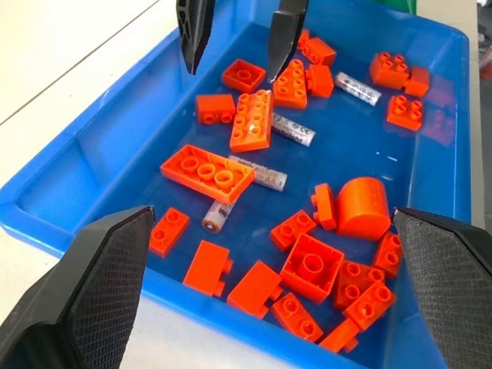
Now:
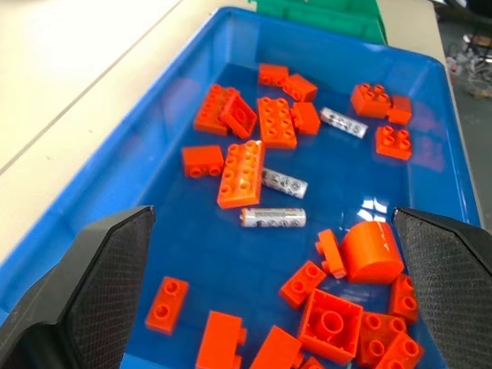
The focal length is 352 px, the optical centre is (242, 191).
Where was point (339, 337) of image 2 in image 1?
[317, 277]
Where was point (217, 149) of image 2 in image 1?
[229, 97]
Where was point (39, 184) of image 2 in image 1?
[60, 117]
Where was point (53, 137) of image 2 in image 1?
[77, 77]
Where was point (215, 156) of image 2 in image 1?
[227, 104]
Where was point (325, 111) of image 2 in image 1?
[340, 75]
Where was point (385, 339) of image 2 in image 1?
[363, 286]
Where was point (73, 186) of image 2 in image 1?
[87, 112]
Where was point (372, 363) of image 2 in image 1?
[346, 304]
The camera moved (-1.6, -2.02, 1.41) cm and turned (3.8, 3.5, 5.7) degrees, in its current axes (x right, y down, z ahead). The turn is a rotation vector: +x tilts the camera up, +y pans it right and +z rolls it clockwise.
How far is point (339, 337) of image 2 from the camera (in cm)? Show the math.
In image 1: (317, 277)
Lens distortion: small
Corrected for the turn = (317, 277) rotated by (-3.8, -3.5, -5.7) degrees = (305, 294)
Disparity in y = 294 - 337 = -43 px
Pixels from centre = 294 - 191 = 103 px
Depth = (focal length · move down - pixels from centre · move ahead) / disparity = (352 · (-2.02) - 103 · 1.41) / (-43) = (-711.04 - 145.23) / (-43) = -856.27 / (-43) = 19.9 cm
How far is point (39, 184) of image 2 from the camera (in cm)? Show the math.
In image 1: (60, 117)
Lens distortion: small
Corrected for the turn = (60, 117) rotated by (-3.8, -3.5, -5.7) degrees = (28, 159)
Disparity in y = 159 - 184 = -25 px
Pixels from centre = 159 - 191 = -32 px
Depth = (focal length · move down - pixels from centre · move ahead) / disparity = (352 · (-2.02) - (-32) · 1.41) / (-25) = (-711.04 - (-45.12)) / (-25) = -665.92 / (-25) = 26.6 cm
